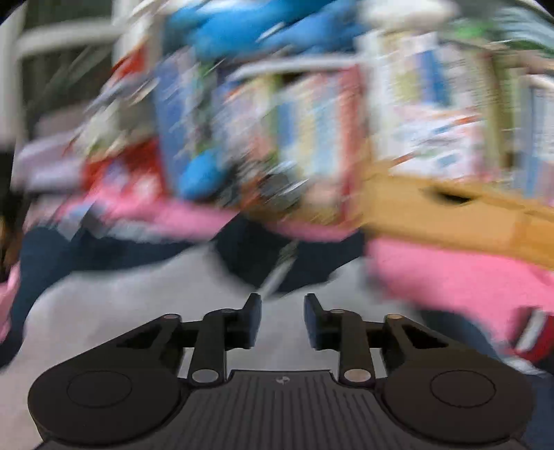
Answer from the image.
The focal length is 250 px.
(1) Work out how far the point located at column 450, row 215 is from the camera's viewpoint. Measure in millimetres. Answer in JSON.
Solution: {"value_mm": 278}
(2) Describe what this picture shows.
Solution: Two black gripper fingers are in the foreground, with blurry white and dark fabric on a pink surface beyond them, and a light wooden shelf or drawer unit, colorful books and blue plush-looking items in the background.
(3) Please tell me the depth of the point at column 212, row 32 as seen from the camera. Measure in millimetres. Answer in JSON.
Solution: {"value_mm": 306}
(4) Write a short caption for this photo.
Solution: A black gripper points toward rumpled fabric on a bed, with a shelf of books behind it.
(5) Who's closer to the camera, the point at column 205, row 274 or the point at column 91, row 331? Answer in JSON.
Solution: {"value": "point at column 91, row 331"}
